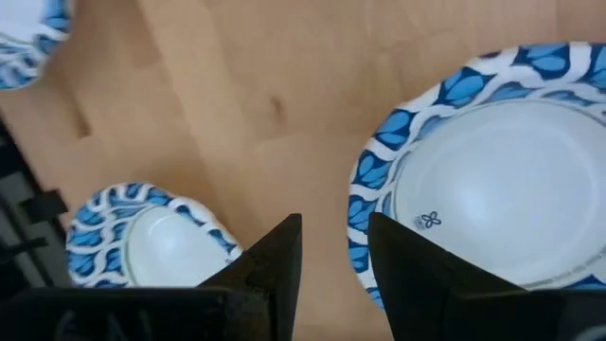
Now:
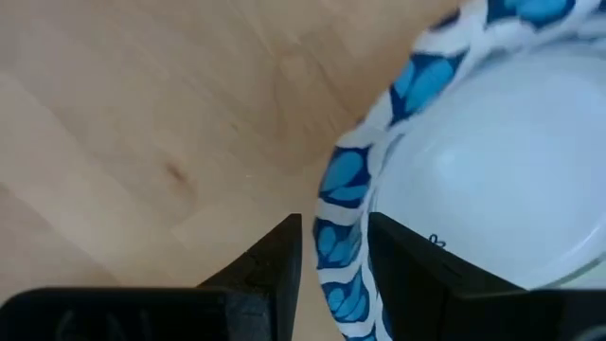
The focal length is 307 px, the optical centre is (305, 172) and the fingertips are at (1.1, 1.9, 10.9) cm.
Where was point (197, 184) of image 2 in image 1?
[288, 117]
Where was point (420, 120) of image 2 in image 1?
[449, 120]
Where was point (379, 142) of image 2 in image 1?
[423, 112]
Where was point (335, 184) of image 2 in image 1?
[386, 130]
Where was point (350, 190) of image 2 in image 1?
[394, 136]
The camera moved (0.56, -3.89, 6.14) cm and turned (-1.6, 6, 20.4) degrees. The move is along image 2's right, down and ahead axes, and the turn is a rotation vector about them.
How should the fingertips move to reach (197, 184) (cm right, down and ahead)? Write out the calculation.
Same point in image 1: (288, 117)
Lens distortion: small
Corrected for the turn = (288, 117) rotated by (1.6, -6, -20.4) degrees = (236, 123)
Parallax in y = 123 - 184 = -61 px
Pixels from centre = 123 - 172 = -49 px
Depth = (focal length * move down - pixels from centre * move ahead) / parallax = (307 * (-3.89) - (-49) * 6.14) / (-61) = (-1194.23 - (-300.86)) / (-61) = -893.37 / (-61) = 14.6 cm
Right of the camera = (x - centre x) * depth / focal length = (197 - 305) * 14.6 / 307 = -5.1 cm
Down from the camera = (y - centre y) * depth / focal length = (184 - 172) * 14.6 / 307 = 0.6 cm
From the fingertips = (right, down, depth) - fingertips = (-5.1, 0.6, 14.6) - (1.1, 1.9, 10.9) = (-6.2, -1.3, 3.7) cm
Between the fingers? no
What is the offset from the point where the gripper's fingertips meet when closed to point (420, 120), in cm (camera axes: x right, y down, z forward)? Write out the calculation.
Same point in image 1: (449, 120)
Lens distortion: small
Corrected for the turn = (449, 120) rotated by (1.6, -6, -20.4) degrees = (386, 73)
Parallax in y = 73 - 120 = -47 px
Pixels from centre = 73 - 172 = -99 px
Depth = (focal length * move down - pixels from centre * move ahead) / parallax = (307 * (-3.89) - (-99) * 6.14) / (-47) = (-1194.23 - (-607.86)) / (-47) = -586.37 / (-47) = 12.5 cm
Right of the camera = (x - centre x) * depth / focal length = (420 - 305) * 12.5 / 307 = 4.7 cm
Down from the camera = (y - centre y) * depth / focal length = (120 - 172) * 12.5 / 307 = -2.1 cm
From the fingertips = (right, down, depth) - fingertips = (4.7, -2.1, 12.5) - (1.1, 1.9, 10.9) = (3.6, -4.0, 1.6) cm
Between the fingers? no
